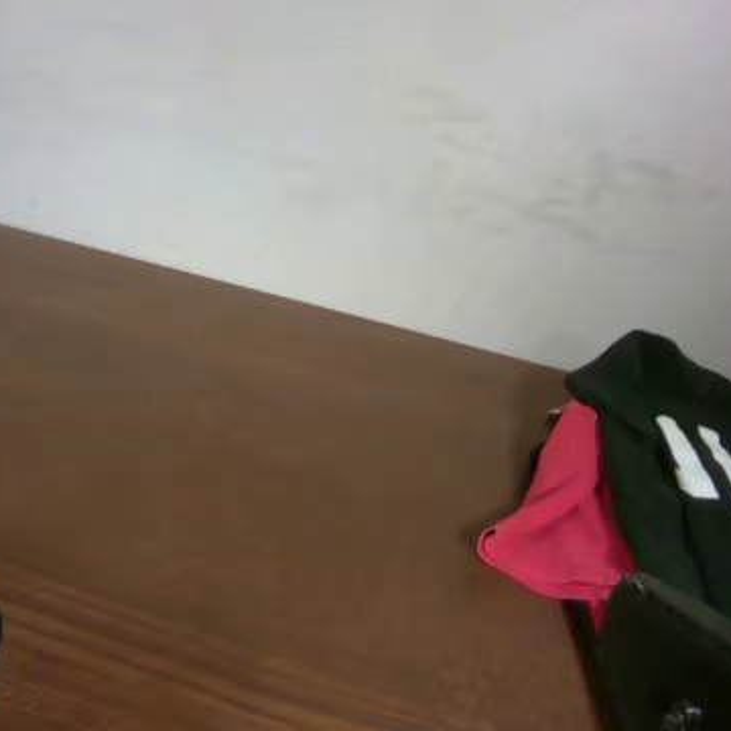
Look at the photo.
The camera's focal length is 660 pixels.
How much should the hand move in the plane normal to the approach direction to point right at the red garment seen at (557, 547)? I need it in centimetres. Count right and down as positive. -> 14, 18
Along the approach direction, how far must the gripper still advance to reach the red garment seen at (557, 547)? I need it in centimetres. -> 22
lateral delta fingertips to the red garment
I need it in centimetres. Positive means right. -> 14
